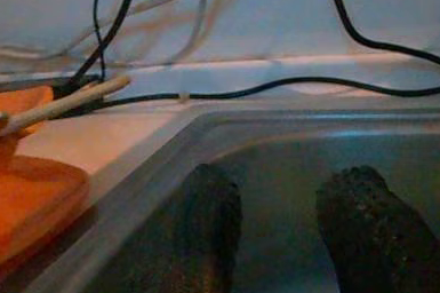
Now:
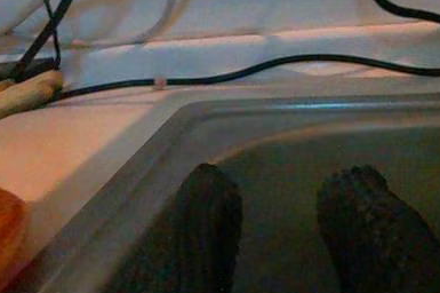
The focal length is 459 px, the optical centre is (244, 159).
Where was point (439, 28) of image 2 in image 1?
[409, 58]
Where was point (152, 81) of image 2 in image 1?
[177, 95]
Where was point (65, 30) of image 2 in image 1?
[109, 53]
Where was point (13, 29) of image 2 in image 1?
[67, 51]
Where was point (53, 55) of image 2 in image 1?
[99, 72]
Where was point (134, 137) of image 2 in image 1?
[161, 138]
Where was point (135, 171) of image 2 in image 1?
[162, 159]
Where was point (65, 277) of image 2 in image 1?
[114, 218]
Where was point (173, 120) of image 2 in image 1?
[192, 126]
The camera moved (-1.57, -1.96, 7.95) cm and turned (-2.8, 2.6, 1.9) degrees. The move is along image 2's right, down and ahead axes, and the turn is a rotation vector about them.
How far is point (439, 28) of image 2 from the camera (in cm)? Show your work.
Match in image 1: (409, 58)
Lens distortion: small
With the camera's turn undone = (409, 58) rotated by (2.8, -2.6, -1.9) degrees = (384, 31)
Disparity in x = 384 - 439 = -55 px
Pixels from centre = 384 - 244 = 140 px
Depth = (focal length × move right - pixels from centre × move ahead) / disparity = (459 × (-1.57) - 140 × 7.95) / (-55) = (-720.63 - 1113) / (-55) = -1833.63 / (-55) = 33.3 cm
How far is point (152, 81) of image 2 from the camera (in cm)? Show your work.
Match in image 1: (177, 95)
Lens distortion: small
With the camera's turn undone = (177, 95) rotated by (2.8, -2.6, -1.9) degrees = (152, 74)
Disparity in y = 74 - 81 = -7 px, too small to triangulate
Depth ≈ 38.3 cm
